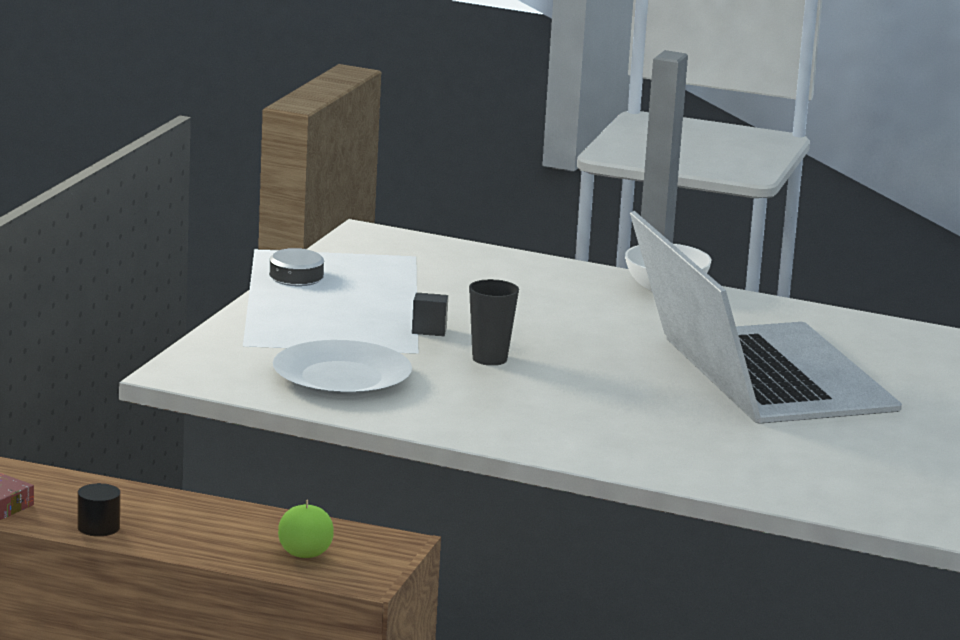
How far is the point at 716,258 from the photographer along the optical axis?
7398 millimetres

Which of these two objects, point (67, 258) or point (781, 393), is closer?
point (781, 393)

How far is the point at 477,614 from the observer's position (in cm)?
551.5

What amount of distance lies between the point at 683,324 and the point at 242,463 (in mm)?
1803

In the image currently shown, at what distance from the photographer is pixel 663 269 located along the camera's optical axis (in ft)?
14.65

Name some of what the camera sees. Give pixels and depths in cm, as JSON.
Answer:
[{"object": "block", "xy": [430, 314], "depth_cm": 456.1}, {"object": "plate", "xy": [342, 366], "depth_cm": 442.8}]

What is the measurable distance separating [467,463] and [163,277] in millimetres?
1114

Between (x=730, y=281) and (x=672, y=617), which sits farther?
(x=730, y=281)

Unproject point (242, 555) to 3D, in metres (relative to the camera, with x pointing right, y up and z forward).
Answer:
(-0.282, -0.279, 3.629)

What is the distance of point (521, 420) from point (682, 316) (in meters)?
0.34

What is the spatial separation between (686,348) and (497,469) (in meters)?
0.49

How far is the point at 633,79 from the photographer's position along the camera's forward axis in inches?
270.47

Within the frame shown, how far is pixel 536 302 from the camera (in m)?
4.73

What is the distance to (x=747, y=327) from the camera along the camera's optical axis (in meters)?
4.65

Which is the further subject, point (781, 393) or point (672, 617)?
point (672, 617)

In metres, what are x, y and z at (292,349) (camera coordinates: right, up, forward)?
(-0.272, -0.043, 4.439)

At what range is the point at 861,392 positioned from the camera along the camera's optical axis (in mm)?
4422

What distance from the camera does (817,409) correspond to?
171.31 inches
